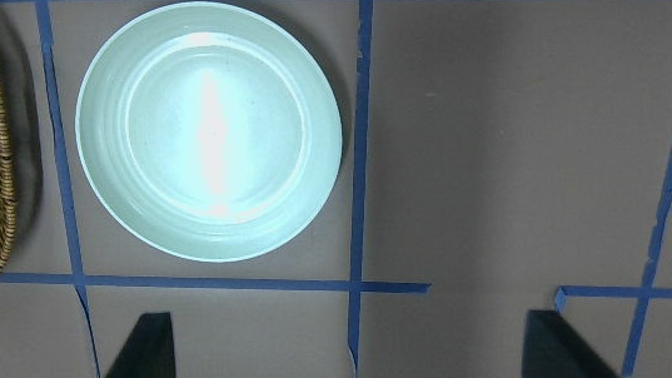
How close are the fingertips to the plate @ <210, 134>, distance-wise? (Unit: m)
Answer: about 0.310 m
